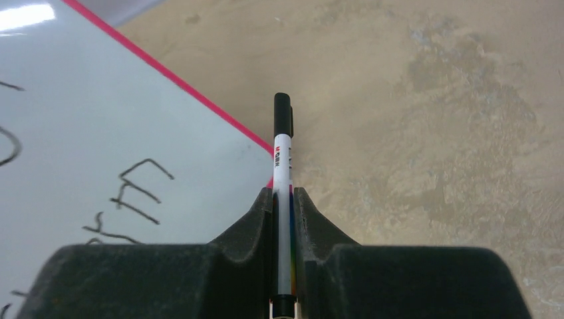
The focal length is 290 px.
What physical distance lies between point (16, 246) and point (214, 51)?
0.29 meters

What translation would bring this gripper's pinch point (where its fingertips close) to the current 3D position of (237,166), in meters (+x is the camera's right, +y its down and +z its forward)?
(-0.043, -0.013, 0.107)

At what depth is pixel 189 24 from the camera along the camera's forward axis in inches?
16.42

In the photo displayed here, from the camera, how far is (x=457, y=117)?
0.878ft

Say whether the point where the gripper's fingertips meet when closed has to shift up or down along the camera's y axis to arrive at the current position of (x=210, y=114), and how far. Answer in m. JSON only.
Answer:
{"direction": "up", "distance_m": 0.056}

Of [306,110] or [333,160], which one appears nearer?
[333,160]

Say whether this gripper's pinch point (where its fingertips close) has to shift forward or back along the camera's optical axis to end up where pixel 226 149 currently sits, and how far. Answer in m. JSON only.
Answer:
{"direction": "forward", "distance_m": 0.099}

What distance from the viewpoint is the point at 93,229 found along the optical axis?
0.707ft

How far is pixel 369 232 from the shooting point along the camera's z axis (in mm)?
262

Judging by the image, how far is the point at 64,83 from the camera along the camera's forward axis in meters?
0.19

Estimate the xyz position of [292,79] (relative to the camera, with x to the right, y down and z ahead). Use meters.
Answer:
(0.006, -0.098, 0.335)

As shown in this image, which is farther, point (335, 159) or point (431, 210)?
point (335, 159)

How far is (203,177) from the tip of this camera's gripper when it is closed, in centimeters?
11.8

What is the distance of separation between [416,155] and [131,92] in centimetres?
24.6

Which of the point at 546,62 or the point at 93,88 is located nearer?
the point at 93,88

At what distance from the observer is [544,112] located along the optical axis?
0.812 ft

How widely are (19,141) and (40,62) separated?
0.05m

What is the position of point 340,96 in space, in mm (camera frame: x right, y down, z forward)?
(57, -73, 311)

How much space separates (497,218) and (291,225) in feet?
0.70

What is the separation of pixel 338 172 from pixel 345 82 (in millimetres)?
101

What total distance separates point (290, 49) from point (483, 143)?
0.23m

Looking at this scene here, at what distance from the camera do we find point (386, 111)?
0.952 ft

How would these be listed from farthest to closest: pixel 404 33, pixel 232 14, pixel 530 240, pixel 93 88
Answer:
pixel 232 14, pixel 404 33, pixel 530 240, pixel 93 88

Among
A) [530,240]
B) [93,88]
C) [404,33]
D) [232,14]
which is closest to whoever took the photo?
[93,88]

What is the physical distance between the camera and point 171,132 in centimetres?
22.7

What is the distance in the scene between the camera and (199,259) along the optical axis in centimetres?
3.3

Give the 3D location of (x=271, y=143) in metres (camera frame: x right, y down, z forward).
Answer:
(-0.017, -0.023, 0.319)
